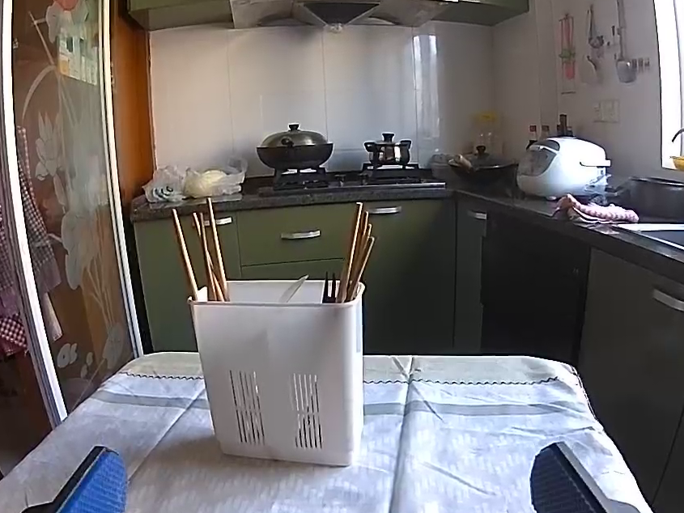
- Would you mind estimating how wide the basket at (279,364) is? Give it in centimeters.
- 13.9 centimeters
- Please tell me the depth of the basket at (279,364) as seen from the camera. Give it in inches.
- 16.1 inches
